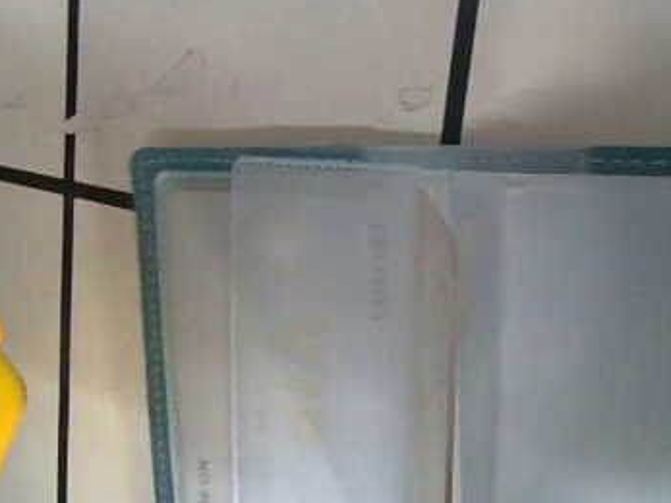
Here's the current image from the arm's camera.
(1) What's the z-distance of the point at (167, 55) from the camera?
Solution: Approximately 17.3 centimeters.
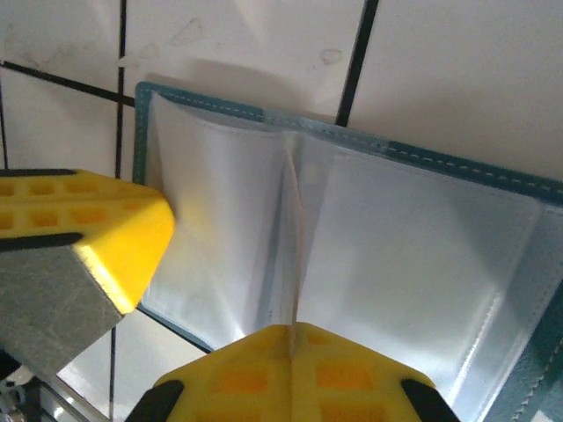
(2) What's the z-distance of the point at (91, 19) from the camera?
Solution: Approximately 14.6 centimeters.
